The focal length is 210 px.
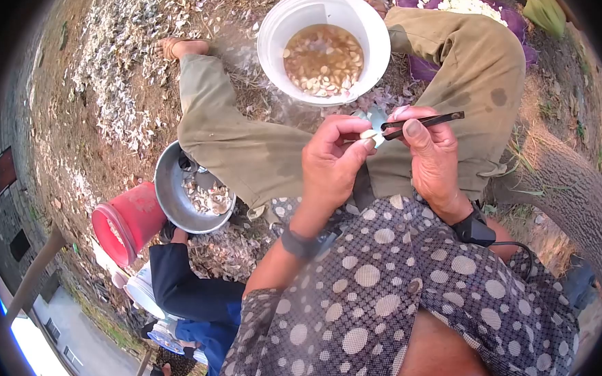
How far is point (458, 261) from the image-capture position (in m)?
0.165

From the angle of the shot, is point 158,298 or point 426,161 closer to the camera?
point 426,161

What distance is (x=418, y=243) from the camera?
0.716ft

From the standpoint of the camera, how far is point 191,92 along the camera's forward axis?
0.461 m

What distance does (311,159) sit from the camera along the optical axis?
0.847 feet

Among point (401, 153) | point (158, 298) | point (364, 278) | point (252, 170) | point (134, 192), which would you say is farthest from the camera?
point (134, 192)

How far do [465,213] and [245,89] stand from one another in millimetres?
752

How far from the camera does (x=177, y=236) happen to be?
2.840 feet

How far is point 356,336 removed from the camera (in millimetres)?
145

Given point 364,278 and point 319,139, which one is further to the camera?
point 319,139

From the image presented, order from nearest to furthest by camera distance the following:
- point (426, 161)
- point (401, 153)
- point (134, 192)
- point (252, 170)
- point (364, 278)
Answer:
point (364, 278) → point (426, 161) → point (401, 153) → point (252, 170) → point (134, 192)

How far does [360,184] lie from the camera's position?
32.9 cm

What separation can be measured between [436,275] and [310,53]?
0.640 m

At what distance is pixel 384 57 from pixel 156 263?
961mm

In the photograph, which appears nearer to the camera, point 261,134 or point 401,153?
point 401,153

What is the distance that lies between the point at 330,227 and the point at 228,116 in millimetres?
325

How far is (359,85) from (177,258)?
34.32 inches

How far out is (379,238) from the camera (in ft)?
0.761

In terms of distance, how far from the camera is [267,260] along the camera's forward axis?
1.086 feet

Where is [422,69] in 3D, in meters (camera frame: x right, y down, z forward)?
(0.392, -0.395, 0.527)

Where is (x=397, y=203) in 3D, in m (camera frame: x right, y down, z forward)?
(0.123, 0.019, 0.251)

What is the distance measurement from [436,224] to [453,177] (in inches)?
2.95

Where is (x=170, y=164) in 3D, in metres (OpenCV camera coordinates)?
(-0.567, -0.107, 0.787)
